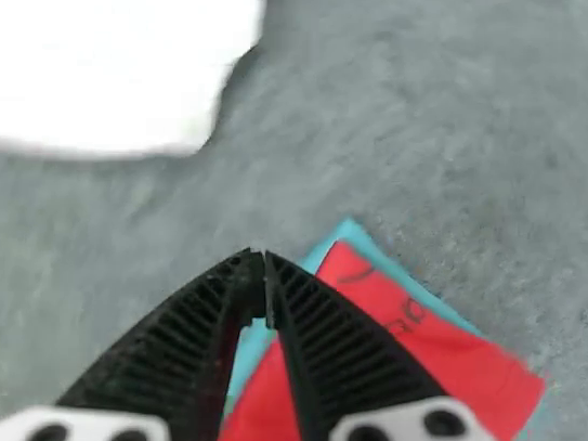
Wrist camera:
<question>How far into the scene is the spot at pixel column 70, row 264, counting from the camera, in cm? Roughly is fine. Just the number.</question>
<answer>24</answer>
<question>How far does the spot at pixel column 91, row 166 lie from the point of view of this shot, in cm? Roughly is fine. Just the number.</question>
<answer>23</answer>
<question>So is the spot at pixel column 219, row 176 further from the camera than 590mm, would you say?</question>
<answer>No</answer>
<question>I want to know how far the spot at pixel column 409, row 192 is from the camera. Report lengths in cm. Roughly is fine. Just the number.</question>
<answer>27</answer>
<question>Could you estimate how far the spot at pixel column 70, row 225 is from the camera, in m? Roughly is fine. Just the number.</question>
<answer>0.23</answer>
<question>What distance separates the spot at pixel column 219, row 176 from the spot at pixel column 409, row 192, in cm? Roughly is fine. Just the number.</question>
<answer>11</answer>
